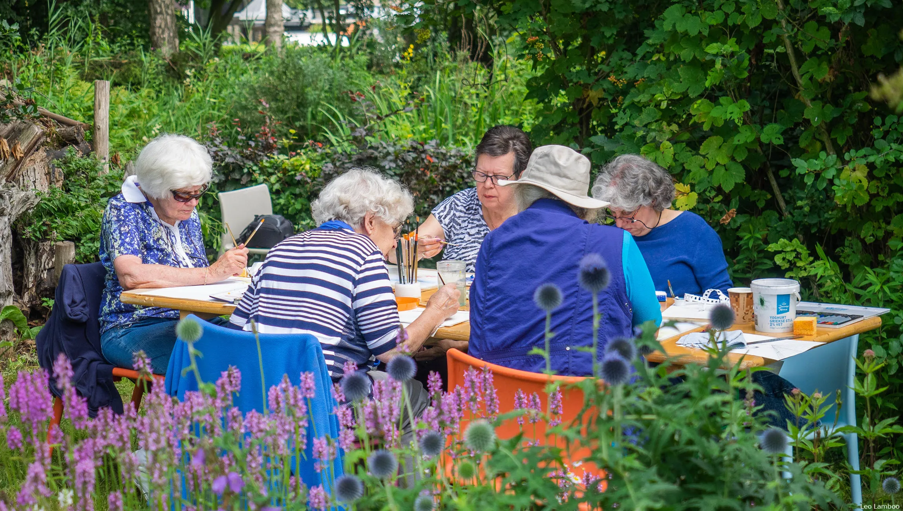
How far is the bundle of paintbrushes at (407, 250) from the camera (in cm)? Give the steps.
Edge pixels: (416, 216), (415, 282)
Physical size ~ 16.6 cm
Size in the image = sqrt((416 - 415)**2 + (282 - 216)**2) = 66 px
Focal length ~ 1900 px
Distance from the camera = focal length * physical size / size in the image = 1900 * 16.6 / 66 = 477.9 cm
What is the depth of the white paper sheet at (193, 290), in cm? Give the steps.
Edge pixels: (121, 295), (249, 281)
Physical size ~ 32.1 cm
Size in the image = sqrt((249 - 121)**2 + (295 - 281)**2) = 129 px
Distance from the camera = focal length * physical size / size in the image = 1900 * 32.1 / 129 = 472.8 cm
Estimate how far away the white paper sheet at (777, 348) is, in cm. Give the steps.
Edge pixels: (742, 333), (824, 342)
Physical size ~ 17.7 cm
Size in the image = sqrt((824 - 742)**2 + (342 - 333)**2) = 82 px
Distance from the camera = focal length * physical size / size in the image = 1900 * 17.7 / 82 = 410.1 cm
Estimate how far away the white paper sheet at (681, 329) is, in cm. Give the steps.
Edge pixels: (656, 339), (707, 322)
Physical size ~ 11.9 cm
Size in the image = sqrt((707 - 656)**2 + (339 - 322)**2) = 54 px
Distance from the camera = focal length * physical size / size in the image = 1900 * 11.9 / 54 = 418.7 cm
